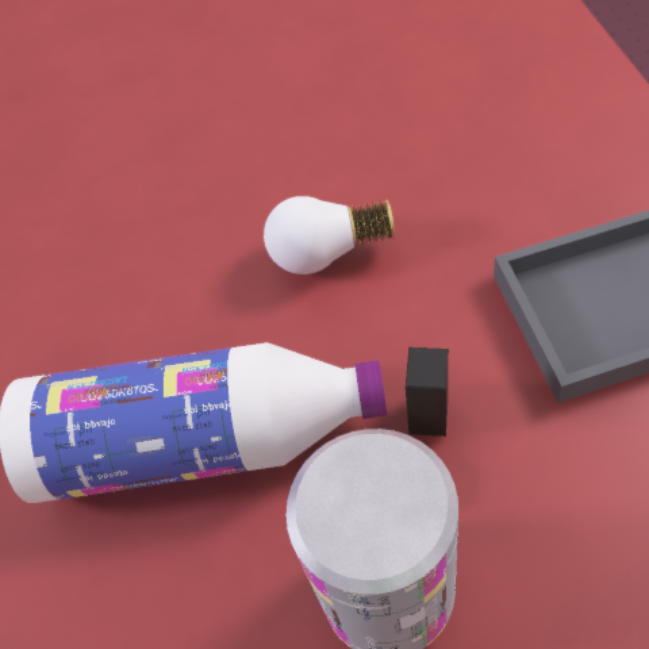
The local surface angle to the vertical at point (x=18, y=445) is 58°.
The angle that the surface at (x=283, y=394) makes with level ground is 34°.
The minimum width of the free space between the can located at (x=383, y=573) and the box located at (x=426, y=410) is 53 millimeters.
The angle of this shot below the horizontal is 56°.
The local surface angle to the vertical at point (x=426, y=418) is 0°.
